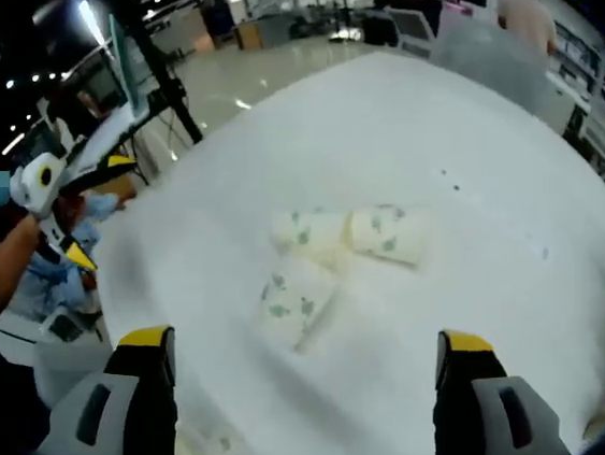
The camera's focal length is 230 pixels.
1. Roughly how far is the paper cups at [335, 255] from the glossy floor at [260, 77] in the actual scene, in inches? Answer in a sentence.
The Euclidean distance from the paper cups at [335, 255] to the glossy floor at [260, 77] measures 128.3 inches.
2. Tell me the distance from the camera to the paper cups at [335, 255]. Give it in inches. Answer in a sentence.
The paper cups at [335, 255] appear at a camera distance of 8.7 inches.
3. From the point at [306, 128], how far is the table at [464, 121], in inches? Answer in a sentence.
The direct distance between the point at [306, 128] and the table at [464, 121] works out to 14.6 inches.
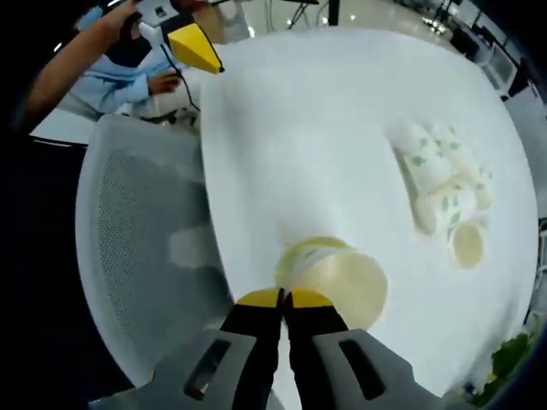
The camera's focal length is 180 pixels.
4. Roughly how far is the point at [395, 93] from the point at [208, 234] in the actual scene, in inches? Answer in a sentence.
The Euclidean distance from the point at [395, 93] to the point at [208, 234] measures 16.2 inches.
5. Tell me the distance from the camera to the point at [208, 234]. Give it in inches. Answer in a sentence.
The point at [208, 234] appears at a camera distance of 10.7 inches.
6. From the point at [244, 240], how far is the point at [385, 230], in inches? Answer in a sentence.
The direct distance between the point at [244, 240] and the point at [385, 230] works out to 7.3 inches.
